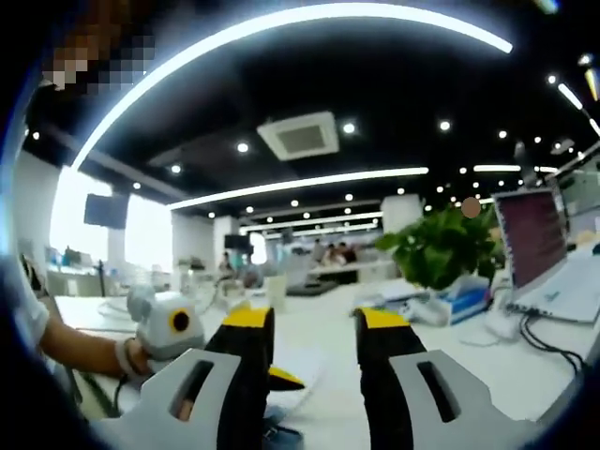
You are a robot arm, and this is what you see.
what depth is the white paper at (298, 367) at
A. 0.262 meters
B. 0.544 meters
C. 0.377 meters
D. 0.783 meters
A. 0.262 meters
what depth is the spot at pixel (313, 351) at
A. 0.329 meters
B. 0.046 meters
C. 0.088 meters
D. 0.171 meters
A. 0.329 meters
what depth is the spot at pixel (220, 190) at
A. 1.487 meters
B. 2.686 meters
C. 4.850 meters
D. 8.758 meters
C. 4.850 meters
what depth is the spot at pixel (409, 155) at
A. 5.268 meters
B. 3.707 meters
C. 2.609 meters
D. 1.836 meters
B. 3.707 meters
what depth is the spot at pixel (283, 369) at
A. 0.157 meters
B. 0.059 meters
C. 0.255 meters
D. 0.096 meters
C. 0.255 meters
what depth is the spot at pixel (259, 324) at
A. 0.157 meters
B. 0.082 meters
B. 0.082 meters
